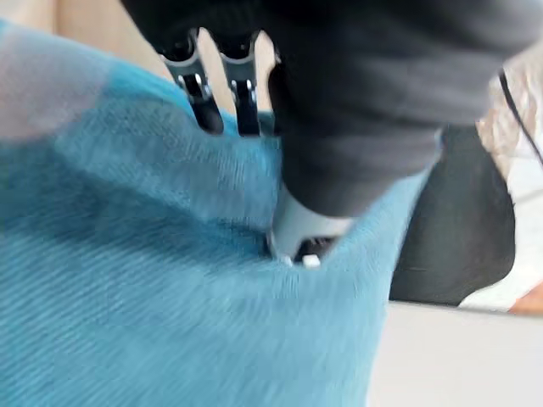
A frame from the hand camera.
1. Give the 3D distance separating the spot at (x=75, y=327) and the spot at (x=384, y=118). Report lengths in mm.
124 millimetres.
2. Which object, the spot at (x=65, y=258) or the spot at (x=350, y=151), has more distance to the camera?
The spot at (x=65, y=258).
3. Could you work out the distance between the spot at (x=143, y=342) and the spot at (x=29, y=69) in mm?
137 millimetres.
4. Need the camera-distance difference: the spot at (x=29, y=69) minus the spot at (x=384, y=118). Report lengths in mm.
68 millimetres.
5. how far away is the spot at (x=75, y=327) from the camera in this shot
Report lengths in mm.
100 millimetres.
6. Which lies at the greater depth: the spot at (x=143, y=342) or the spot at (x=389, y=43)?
The spot at (x=143, y=342).
